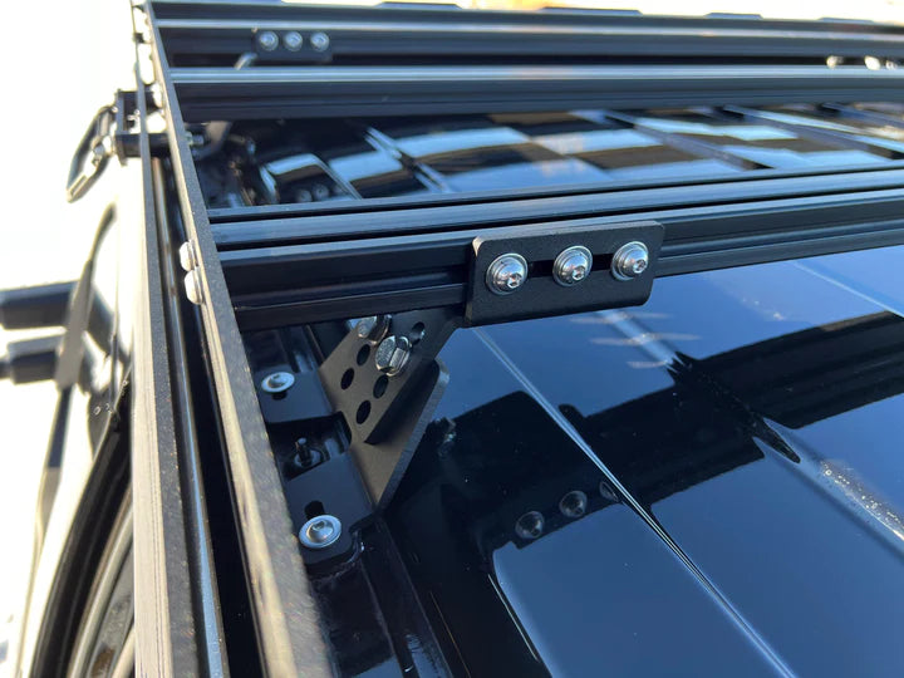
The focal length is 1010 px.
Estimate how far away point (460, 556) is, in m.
0.548
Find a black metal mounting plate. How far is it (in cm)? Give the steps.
Location: (543, 279)
Endpoints: (470, 289), (658, 251)
Span in pixels = sqrt((658 - 470)^2 + (289 - 251)^2) = 192 px
Actual span ≈ 10.1 cm
Depth = focal length * actual span / span in pixels = 1010 * 10.1 / 192 = 53.1 cm
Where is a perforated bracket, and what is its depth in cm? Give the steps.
Location: (412, 340)
Endpoints: (344, 416), (656, 222)
Span in pixels = sqrt((656 - 344)^2 + (416 - 222)^2) = 367 px
Actual span ≈ 19.8 cm
Depth = focal length * actual span / span in pixels = 1010 * 19.8 / 367 = 54.5 cm
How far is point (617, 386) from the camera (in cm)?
65.0
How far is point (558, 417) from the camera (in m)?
0.625
